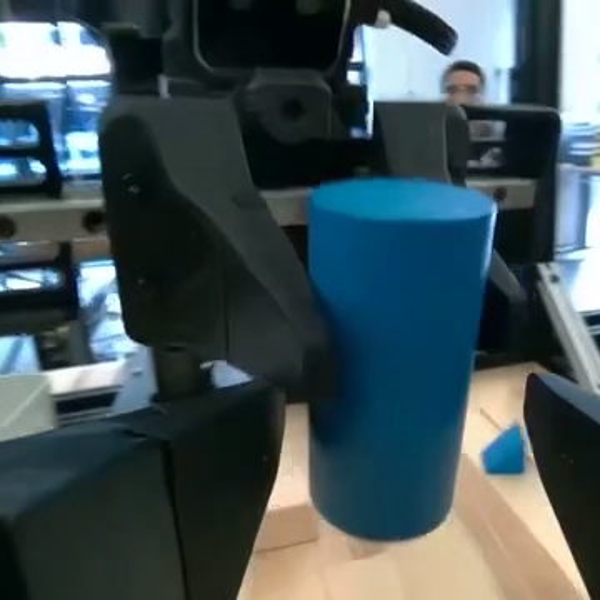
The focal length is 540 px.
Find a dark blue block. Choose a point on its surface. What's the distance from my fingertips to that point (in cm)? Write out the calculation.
Where the fingertips would meet: at (402, 400), depth ≈ 11.0 cm
Dark blue block: at (400, 232), depth ≈ 7.7 cm
Forward = object depth − fingertip depth = 7.7 − 11.0 = -3.3 cm
Right of the fingertips ≈ -0.3 cm
Down from the fingertips ≈ -2.9 cm
Total distance = √(forward² + right² + down²) = √((-3.3)² + (-0.3)² + (-2.9)²) = 4.4 cm
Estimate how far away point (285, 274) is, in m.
0.094
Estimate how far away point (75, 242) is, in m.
0.138
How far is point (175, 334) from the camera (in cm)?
13.0
